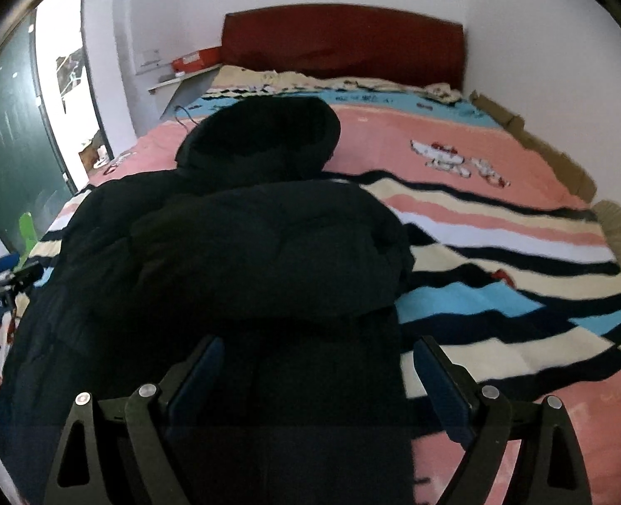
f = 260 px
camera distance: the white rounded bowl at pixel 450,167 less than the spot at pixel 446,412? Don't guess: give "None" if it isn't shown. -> None
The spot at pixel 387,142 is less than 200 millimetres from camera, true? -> No.
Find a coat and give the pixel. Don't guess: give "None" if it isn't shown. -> 263,249
